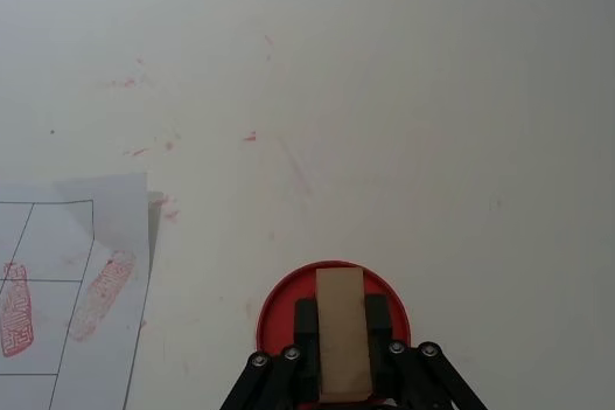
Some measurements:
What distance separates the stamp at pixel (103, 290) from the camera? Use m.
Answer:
0.204m
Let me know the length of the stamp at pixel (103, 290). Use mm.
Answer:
42mm
